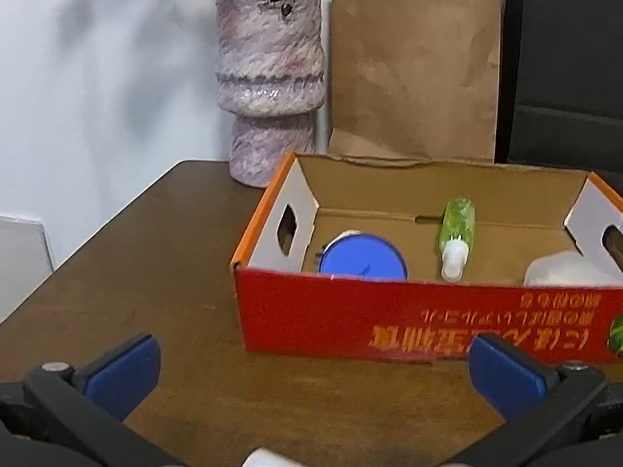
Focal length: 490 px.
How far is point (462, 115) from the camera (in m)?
0.537
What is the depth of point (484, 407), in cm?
27.7
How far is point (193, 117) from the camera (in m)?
0.689
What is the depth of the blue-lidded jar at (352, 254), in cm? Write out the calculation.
Physical size ≈ 6.2 cm
Opposite edges: (321, 252), (402, 258)
Apparent size = sqrt((402 - 321)^2 + (258 - 252)^2) = 81 px
Distance from the camera = focal length * physical size / apparent size = 490 * 6.2 / 81 = 37.5 cm
